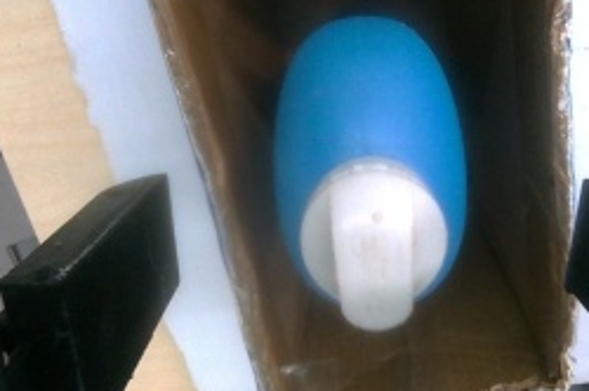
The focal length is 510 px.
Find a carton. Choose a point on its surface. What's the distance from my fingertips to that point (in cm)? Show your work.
Where the fingertips would meet: at (364, 222), depth ≈ 11.4 cm
Carton: at (429, 368), depth ≈ 17.4 cm
Ahead = object depth - fingertip depth = 17.4 - 11.4 = 6.0 cm
Right of the fingertips ≈ 2.7 cm
Down from the fingertips ≈ 5.4 cm
Distance = sqrt(ahead^2 + right^2 + down^2) = sqrt(6.0^2 + 2.7^2 + 5.4^2) = 8.5 cm
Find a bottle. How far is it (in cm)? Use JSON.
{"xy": [387, 206], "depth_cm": 12.5}
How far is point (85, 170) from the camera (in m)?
0.339
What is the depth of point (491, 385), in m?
0.162
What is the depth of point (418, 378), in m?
0.172
